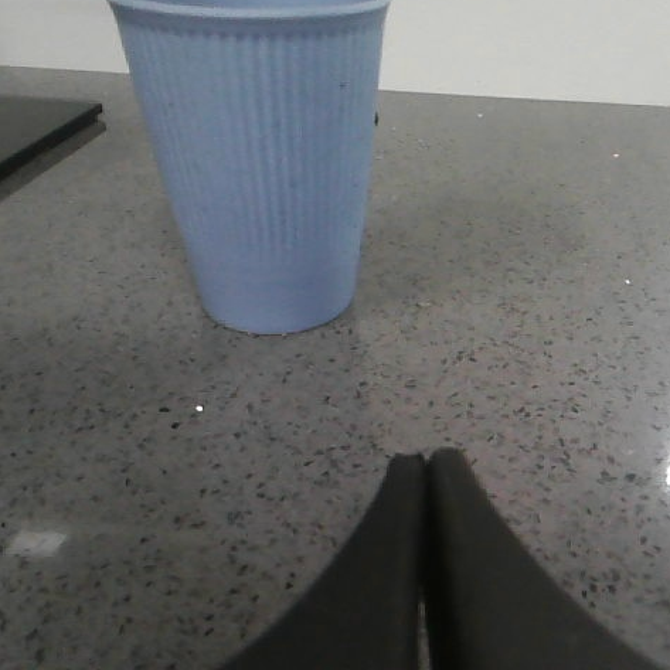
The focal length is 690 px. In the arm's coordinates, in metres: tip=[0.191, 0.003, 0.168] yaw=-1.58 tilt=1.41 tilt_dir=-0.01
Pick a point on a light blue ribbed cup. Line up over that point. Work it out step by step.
Light blue ribbed cup: pixel (259, 160)
Spot straight below the gripper: below the image
Gap right in the image ~ -0.049 m
Gap up in the image ~ 0.113 m
Image right, in the arm's axes = (cos(yaw), sin(yaw)) = (cos(-1.58), sin(-1.58)) = (-0.009, -1.000)
Image up, in the arm's axes = (-sin(yaw), cos(yaw)) = (1.000, -0.009)
Move = gap right * image right + gap up * image up = -0.049 * (-0.009, -1.000) + 0.113 * (1.000, -0.009) = (0.113, 0.048) m
Goal = tip + move = (0.191, 0.003) + (0.113, 0.048) = (0.304, 0.051) m
Distance to move = sqrt(0.113**2 + 0.048**2) = 0.123 m
Lined up already (within 0.02 m)? 0.123 >= 0.02, so no
